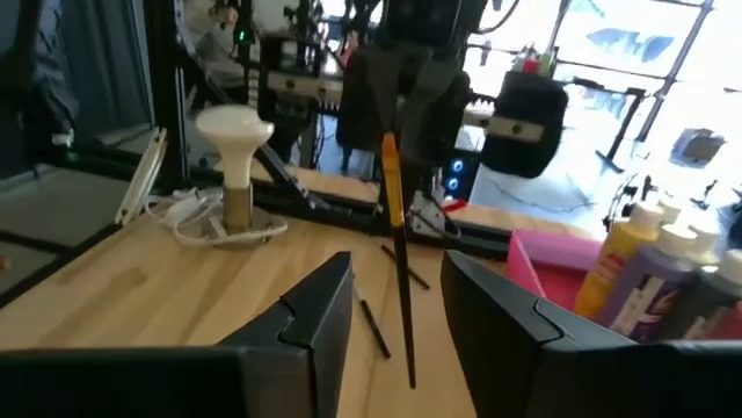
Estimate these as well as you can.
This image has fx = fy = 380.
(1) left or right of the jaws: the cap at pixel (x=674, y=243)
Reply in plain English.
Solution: Hmm, right.
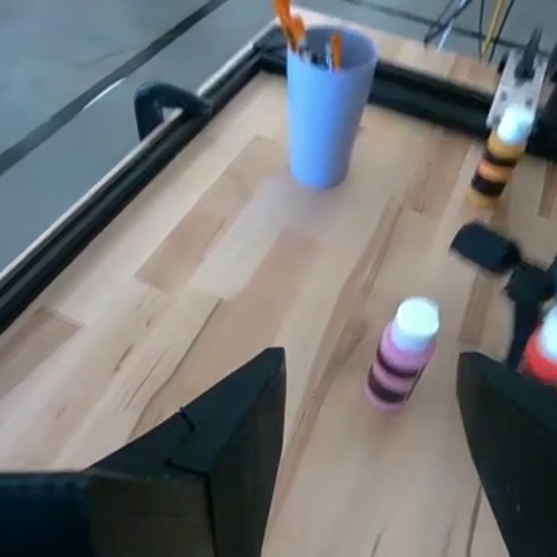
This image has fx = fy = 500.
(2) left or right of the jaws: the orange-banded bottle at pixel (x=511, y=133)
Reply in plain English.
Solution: Hmm, right.
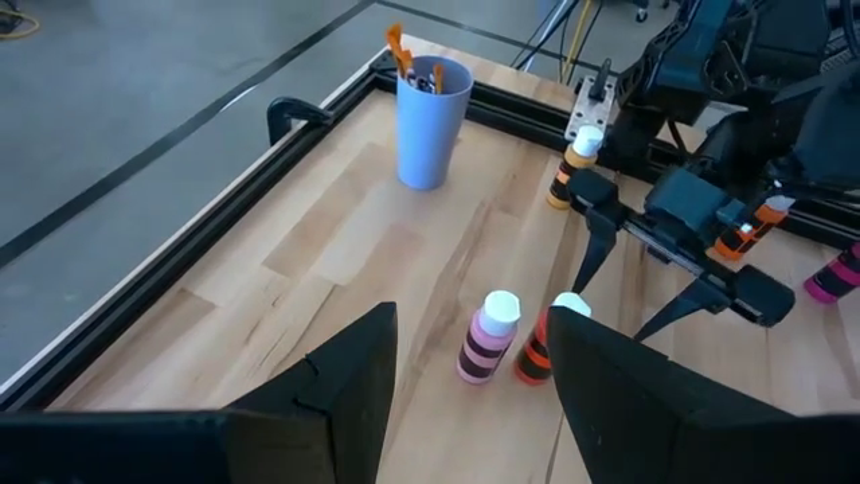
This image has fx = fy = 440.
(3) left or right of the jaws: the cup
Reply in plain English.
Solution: Hmm, left.
